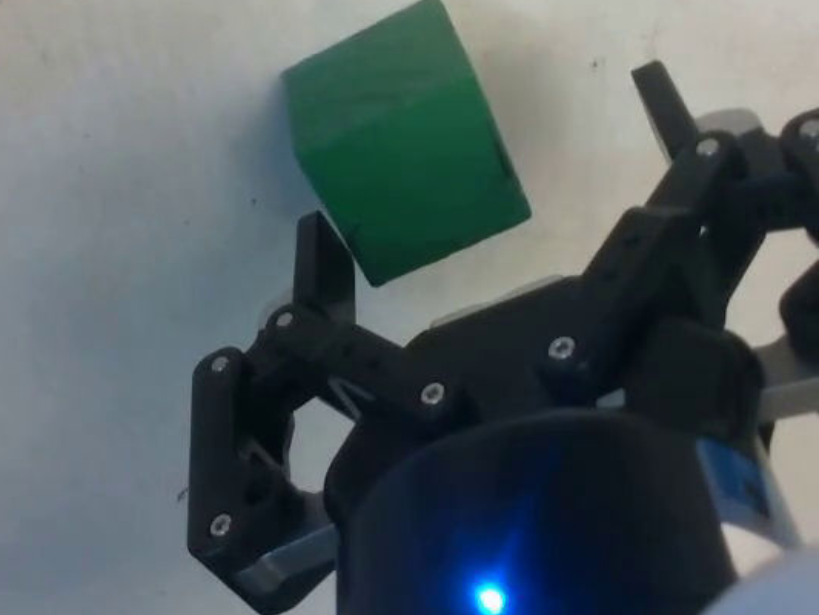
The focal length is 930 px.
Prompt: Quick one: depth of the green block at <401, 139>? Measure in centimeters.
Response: 23.5 cm

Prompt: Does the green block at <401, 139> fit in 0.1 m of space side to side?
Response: yes

